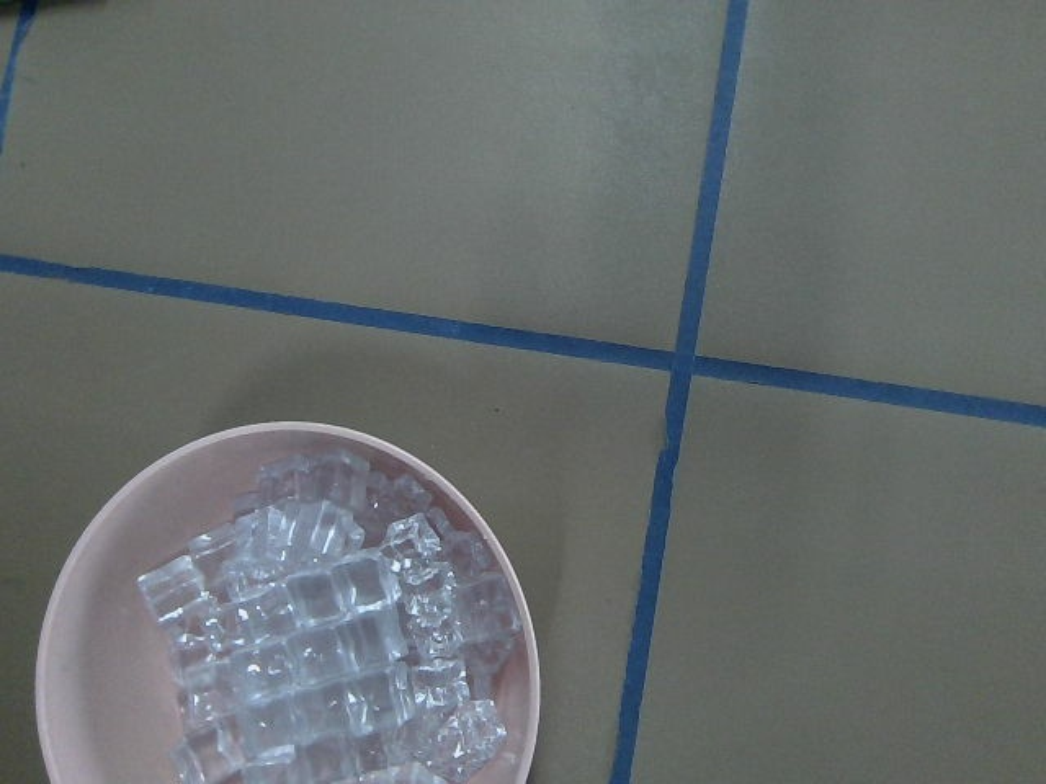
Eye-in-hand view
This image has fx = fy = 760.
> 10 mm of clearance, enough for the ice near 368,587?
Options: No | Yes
No
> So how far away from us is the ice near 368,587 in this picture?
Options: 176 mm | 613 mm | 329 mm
329 mm
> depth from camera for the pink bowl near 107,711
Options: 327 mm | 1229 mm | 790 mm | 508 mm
327 mm
